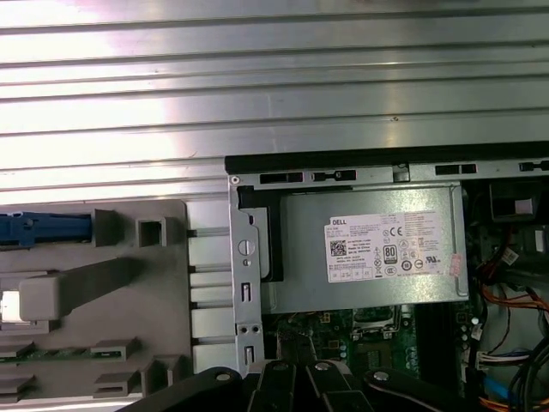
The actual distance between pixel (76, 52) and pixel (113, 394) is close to 37 centimeters.
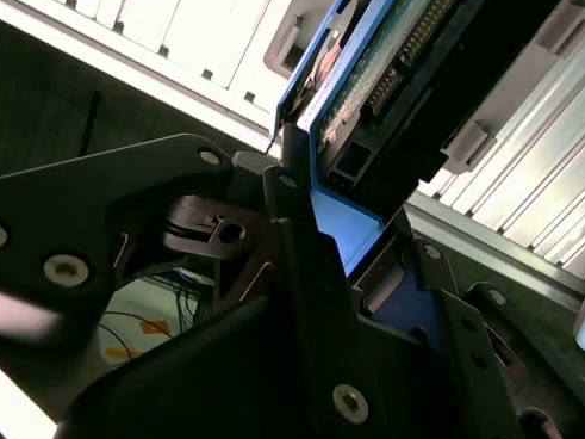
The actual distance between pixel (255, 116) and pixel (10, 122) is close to 117 centimeters.
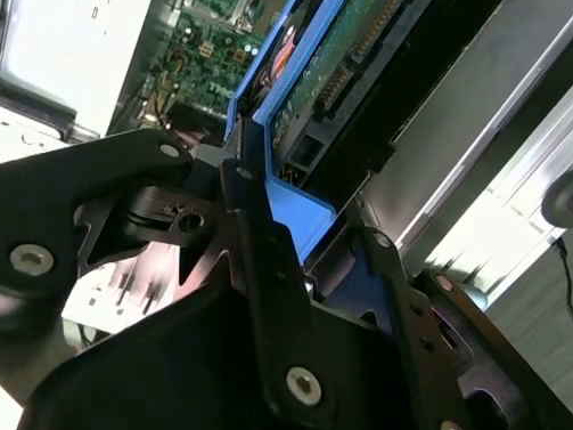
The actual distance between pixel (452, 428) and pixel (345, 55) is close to 9 centimeters.
